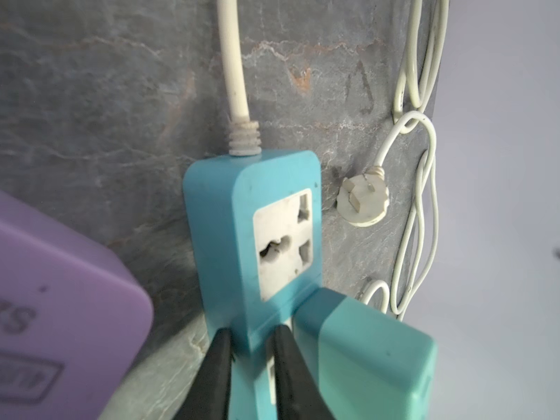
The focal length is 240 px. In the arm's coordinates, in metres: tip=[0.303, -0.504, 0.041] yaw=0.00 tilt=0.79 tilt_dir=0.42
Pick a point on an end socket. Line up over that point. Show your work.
End socket: pixel (285, 243)
Where the gripper would land: (245, 342)
Offset right in the picture: about 0.014 m
Offset up in the picture: about 0.037 m
Picture right, in the arm's axes = (cos(yaw), sin(yaw)) = (cos(0.00), sin(0.00)) = (1.000, 0.000)
Picture up, in the arm's axes = (-sin(yaw), cos(yaw)) = (0.000, 1.000)
Move = offset right * picture right + offset up * picture up = 0.014 * (1.000, 0.000) + 0.037 * (0.000, 1.000) = (0.014, 0.037) m
Target = tip + move = (0.303, -0.504) + (0.014, 0.037) = (0.317, -0.467) m
Length of the move = sqrt(0.014^2 + 0.037^2) = 0.040 m
Lined up before the move (within 0.02 m)? 0.040 >= 0.02, so no
